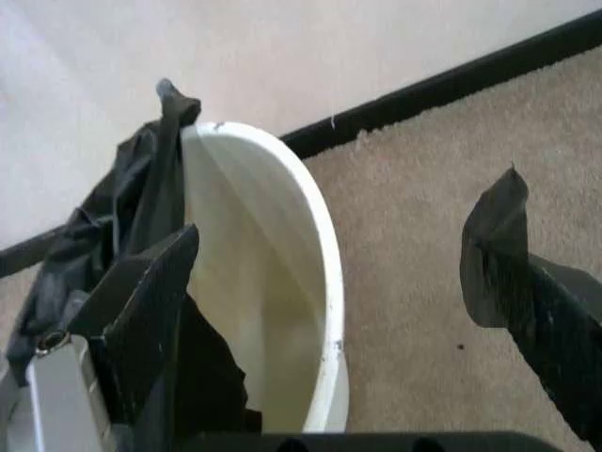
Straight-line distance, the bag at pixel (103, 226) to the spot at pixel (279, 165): 6 inches.
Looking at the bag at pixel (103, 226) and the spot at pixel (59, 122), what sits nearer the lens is the bag at pixel (103, 226).
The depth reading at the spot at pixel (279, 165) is 9 inches.
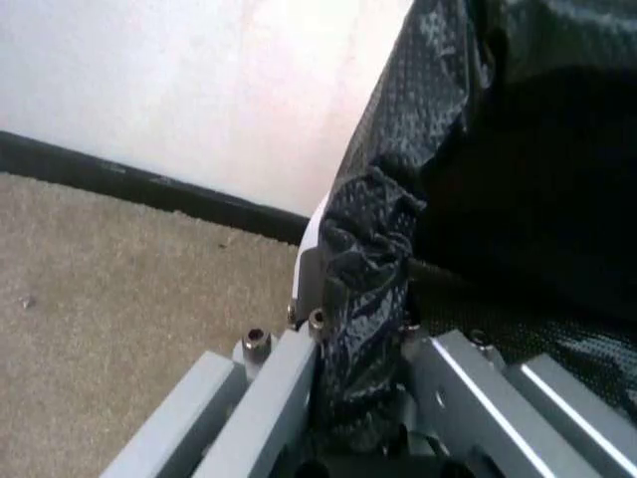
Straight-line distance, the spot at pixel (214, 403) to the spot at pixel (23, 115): 20 inches.
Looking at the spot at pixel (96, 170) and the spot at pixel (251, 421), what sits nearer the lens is the spot at pixel (251, 421).
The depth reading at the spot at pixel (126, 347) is 16 inches.
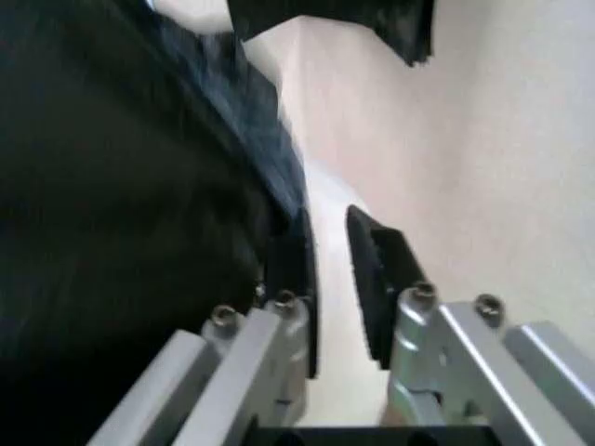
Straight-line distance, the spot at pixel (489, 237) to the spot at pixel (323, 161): 9 inches.
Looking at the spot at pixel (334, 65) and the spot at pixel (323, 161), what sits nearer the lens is the spot at pixel (334, 65).
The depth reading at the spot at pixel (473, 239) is 13 inches.
